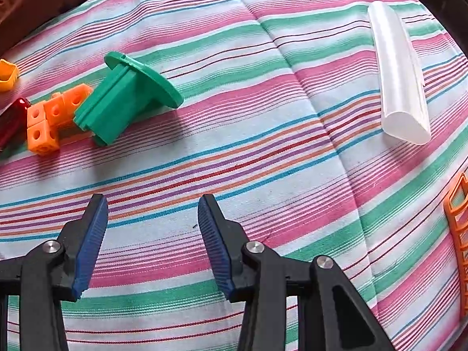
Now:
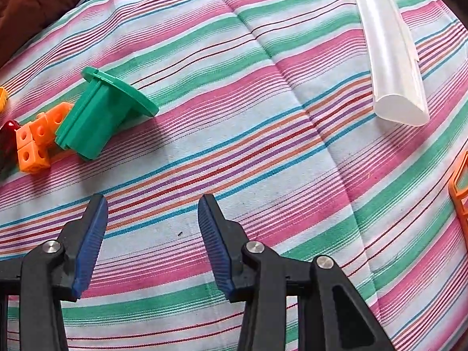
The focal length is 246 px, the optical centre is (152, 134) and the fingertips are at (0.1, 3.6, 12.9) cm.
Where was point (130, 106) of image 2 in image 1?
[154, 95]
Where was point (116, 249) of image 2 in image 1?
[124, 238]
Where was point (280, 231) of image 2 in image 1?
[293, 229]
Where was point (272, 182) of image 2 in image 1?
[287, 182]
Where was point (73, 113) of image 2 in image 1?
[95, 95]
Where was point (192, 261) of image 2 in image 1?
[205, 255]
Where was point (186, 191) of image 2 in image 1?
[204, 184]
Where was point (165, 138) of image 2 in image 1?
[185, 130]
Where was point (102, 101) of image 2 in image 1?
[129, 85]
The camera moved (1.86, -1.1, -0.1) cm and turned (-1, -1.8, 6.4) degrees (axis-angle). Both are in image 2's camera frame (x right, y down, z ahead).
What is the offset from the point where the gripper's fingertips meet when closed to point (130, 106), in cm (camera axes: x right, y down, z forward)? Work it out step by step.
In image 1: (154, 95)
Lens distortion: small
With the camera's turn undone = (154, 95) rotated by (1, 1.8, -6.4) degrees = (157, 90)
Disparity in x = 157 - 130 = 27 px
Pixels from centre = 157 - 152 = 5 px
Depth = (focal length * move right - pixels from centre * move ahead) / disparity = (246 * 1.86 - 5 * (-0.1)) / 27 = (457.56 - (-0.5)) / 27 = 458.06 / 27 = 17.0 cm
Right of the camera = (x - centre x) * depth / focal length = (130 - 152) * 17.0 / 246 = -1.5 cm
Down from the camera = (y - centre y) * depth / focal length = (106 - 134) * 17.0 / 246 = -1.9 cm
Offset = (right, down, depth) - fingertips = (-1.5, -1.9, 17.0) - (0.1, 3.6, 12.9) = (-1.6, -5.5, 4.1) cm
Would closing now pinch that exact spot? no
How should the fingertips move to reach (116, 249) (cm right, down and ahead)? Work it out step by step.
In image 1: (124, 238)
Lens distortion: too large to triangulate
Estimated depth ~ 14.7 cm
Right of the camera ~ -2.4 cm
Down from the camera ~ 7.6 cm
Offset = (right, down, depth) - fingertips = (-2.4, 7.6, 14.7) - (0.1, 3.6, 12.9) = (-2.5, 4.0, 1.8) cm
Would closing now pinch that exact spot? no
